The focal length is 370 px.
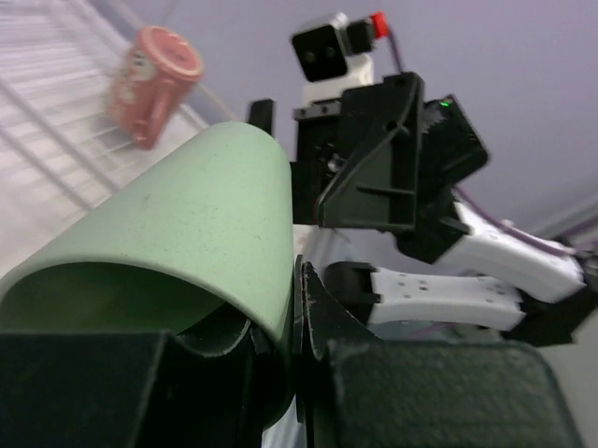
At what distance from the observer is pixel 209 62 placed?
0.682 metres

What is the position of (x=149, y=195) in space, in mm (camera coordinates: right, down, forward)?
(-44, -9, 103)

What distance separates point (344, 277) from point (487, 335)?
0.705ft

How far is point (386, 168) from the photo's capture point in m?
0.229

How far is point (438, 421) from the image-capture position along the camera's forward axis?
0.031 meters

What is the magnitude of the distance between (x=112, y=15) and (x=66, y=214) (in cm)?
46.3

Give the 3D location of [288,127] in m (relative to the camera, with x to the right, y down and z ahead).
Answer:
(-0.032, -0.194, 0.711)

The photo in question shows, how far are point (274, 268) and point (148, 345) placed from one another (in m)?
0.071

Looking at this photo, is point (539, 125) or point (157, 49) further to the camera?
point (539, 125)

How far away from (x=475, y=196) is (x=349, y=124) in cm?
53.6

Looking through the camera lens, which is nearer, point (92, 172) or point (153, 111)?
point (92, 172)

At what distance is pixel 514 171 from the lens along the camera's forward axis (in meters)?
0.661

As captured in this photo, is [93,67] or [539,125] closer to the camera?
[93,67]

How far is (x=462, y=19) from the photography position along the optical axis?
22.15 inches

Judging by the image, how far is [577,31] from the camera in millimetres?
537

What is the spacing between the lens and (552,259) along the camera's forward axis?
0.419m

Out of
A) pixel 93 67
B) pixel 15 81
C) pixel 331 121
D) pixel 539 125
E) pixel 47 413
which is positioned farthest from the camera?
pixel 539 125

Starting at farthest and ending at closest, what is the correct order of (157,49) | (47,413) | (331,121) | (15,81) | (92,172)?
(15,81)
(157,49)
(92,172)
(331,121)
(47,413)

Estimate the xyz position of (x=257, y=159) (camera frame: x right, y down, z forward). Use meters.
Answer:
(-0.020, -0.028, 0.152)

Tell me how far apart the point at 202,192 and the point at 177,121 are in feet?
1.928

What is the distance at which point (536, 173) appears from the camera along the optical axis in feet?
2.141

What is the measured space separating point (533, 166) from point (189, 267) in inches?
28.50

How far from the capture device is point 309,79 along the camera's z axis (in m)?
0.297
